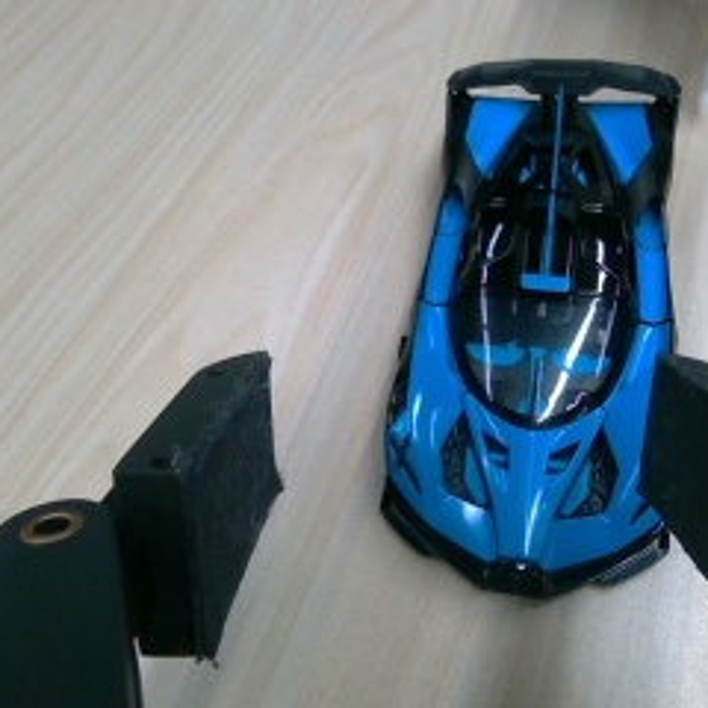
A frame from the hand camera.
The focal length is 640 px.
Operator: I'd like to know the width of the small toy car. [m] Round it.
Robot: Around 0.06 metres.
